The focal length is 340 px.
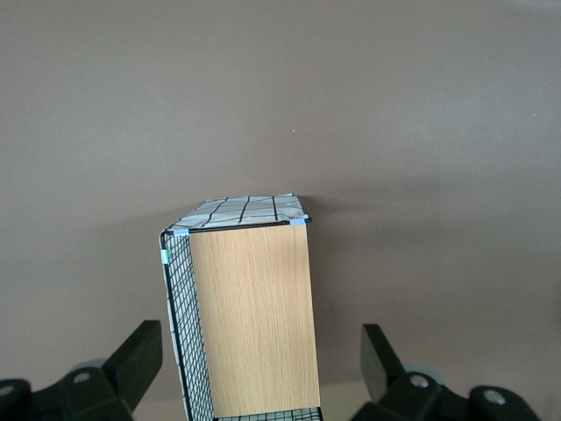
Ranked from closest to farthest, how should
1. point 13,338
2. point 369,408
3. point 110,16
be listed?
point 369,408
point 110,16
point 13,338

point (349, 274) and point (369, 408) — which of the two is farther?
point (349, 274)

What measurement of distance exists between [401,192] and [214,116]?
0.33 meters

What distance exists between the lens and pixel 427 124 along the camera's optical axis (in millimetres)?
555

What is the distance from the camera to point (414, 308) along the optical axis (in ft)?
1.99

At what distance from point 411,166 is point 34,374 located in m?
0.77

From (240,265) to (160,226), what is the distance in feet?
0.80

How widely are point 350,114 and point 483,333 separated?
465 mm

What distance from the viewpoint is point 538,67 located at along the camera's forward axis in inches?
21.53

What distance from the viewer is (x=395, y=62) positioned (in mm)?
538

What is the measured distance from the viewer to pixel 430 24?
531mm

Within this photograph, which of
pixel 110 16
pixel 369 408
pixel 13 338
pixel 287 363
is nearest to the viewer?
pixel 369 408

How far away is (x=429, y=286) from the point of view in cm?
60.1

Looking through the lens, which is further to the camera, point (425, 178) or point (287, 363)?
point (425, 178)

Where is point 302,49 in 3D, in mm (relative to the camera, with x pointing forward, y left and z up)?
(531, -31, 259)

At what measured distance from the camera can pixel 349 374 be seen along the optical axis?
0.63 meters

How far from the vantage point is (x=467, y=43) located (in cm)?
53.7

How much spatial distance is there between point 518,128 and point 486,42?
0.490 ft

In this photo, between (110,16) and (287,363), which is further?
(110,16)

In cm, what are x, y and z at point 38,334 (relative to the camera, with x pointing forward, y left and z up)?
(58.8, 42.6, -20.8)

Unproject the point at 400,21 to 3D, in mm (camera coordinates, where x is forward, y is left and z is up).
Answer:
(529, -183, 303)

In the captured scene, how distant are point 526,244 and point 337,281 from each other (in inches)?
13.35

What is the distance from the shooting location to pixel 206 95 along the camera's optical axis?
0.54m
